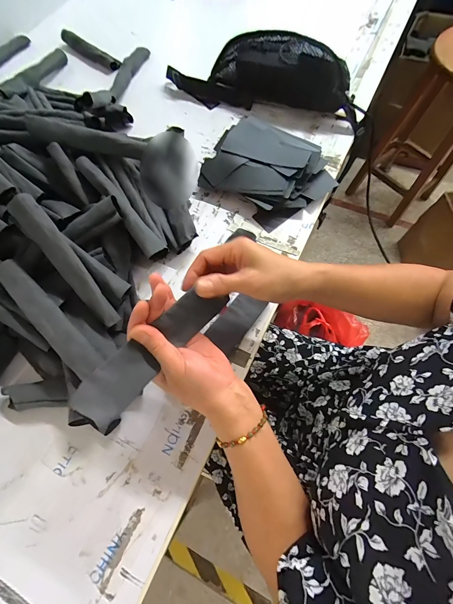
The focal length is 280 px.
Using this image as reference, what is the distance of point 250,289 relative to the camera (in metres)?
0.299

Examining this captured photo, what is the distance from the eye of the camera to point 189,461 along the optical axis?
1.144ft

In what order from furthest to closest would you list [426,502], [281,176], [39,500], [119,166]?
[281,176] → [119,166] → [39,500] → [426,502]

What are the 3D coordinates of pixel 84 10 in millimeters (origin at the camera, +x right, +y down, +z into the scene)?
(-591, -1212, 1168)

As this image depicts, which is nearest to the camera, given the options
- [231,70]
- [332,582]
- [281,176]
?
[332,582]

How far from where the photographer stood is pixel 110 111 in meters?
0.513

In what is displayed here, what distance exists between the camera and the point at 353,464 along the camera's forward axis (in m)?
0.258

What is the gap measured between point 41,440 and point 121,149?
0.412 metres

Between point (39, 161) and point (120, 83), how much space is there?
0.303 m

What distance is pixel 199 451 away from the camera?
35.4cm

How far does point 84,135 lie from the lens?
393 mm

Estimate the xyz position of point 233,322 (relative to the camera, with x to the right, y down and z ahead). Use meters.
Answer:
(0.010, 0.029, 0.405)

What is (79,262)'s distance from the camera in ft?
1.171

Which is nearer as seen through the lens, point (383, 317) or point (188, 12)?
point (383, 317)

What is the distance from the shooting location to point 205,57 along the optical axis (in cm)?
112.2

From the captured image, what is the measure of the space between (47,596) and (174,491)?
16.6 centimetres

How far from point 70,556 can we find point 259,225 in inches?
19.73

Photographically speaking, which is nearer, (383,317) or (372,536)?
(372,536)

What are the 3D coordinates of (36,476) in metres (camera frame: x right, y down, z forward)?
(-0.239, 0.219, 0.353)

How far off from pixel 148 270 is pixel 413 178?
163.1cm

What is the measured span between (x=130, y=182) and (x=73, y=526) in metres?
0.452

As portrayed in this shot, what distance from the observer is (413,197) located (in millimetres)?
1311

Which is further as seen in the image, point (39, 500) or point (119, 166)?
point (119, 166)
